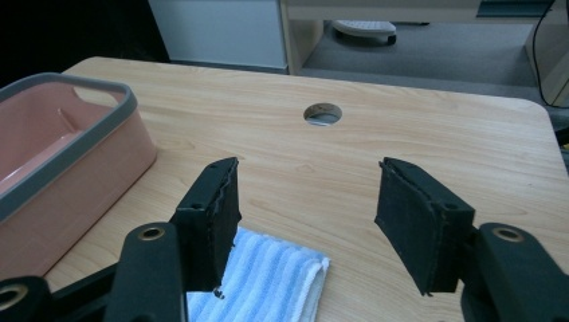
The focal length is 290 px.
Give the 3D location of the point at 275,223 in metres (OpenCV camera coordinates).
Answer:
(-0.008, 0.058, 0.271)

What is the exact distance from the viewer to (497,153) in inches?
11.63

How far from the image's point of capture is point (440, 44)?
5.366 ft

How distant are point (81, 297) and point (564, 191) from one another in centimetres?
35.0

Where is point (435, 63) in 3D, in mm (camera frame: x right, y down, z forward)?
(786, -503, 1504)

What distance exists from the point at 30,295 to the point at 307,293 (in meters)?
0.17

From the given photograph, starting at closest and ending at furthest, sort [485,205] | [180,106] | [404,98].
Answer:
[485,205] → [404,98] → [180,106]

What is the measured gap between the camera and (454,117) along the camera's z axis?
1.123 ft

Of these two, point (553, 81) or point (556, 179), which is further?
point (553, 81)

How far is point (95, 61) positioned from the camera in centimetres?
60.5

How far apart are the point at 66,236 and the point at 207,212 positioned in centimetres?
27.5

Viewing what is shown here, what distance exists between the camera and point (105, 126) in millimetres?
274

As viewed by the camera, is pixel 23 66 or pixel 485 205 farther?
pixel 23 66

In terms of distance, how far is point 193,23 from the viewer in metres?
1.52

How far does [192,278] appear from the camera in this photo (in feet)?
0.24

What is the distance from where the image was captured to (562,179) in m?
0.27

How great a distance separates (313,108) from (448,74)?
1.34m

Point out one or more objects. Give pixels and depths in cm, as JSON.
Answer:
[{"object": "bin", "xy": [81, 154], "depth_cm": 25.8}]
